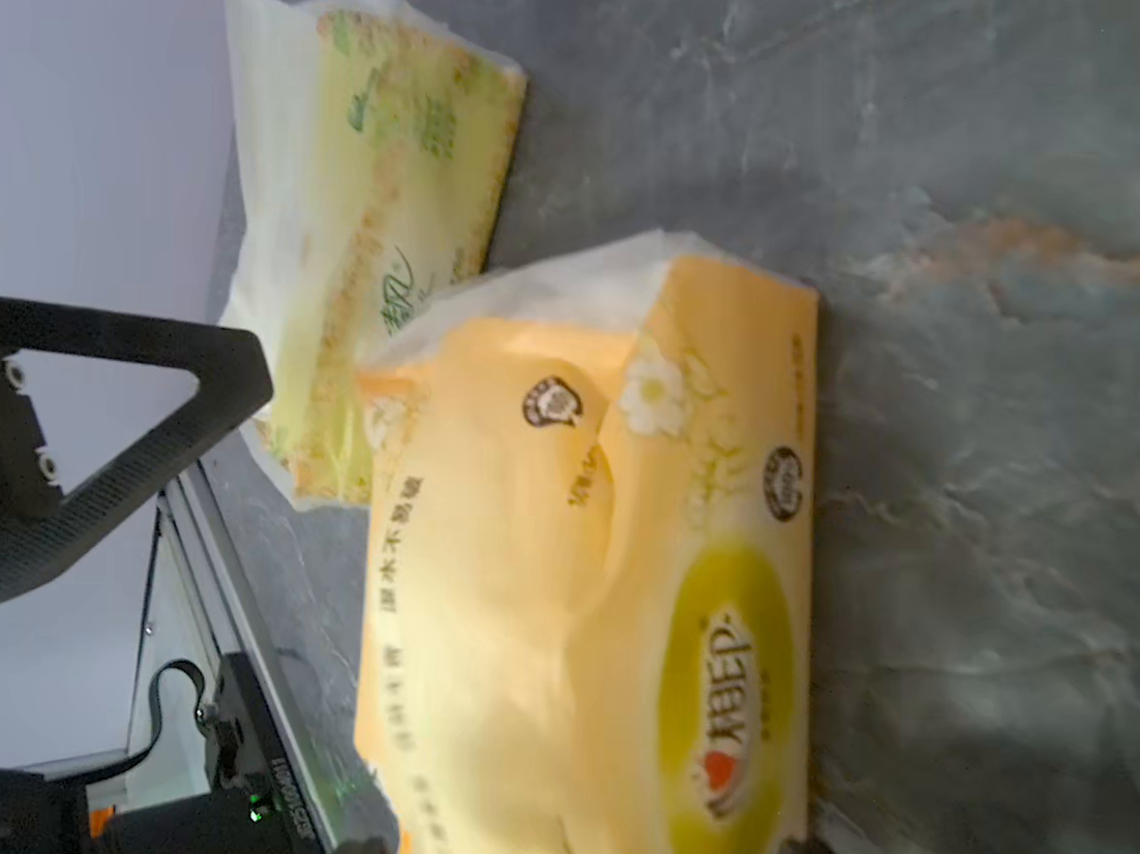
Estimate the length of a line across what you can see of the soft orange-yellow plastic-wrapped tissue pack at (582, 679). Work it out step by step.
Real size ≈ 6.8 cm
Edge pixels: (361, 677), (807, 682)
Apparent size = √((807 - 361)² + (682 - 677)²) = 446 px
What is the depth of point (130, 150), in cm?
40.4
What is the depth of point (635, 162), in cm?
15.1
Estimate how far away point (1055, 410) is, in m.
0.092
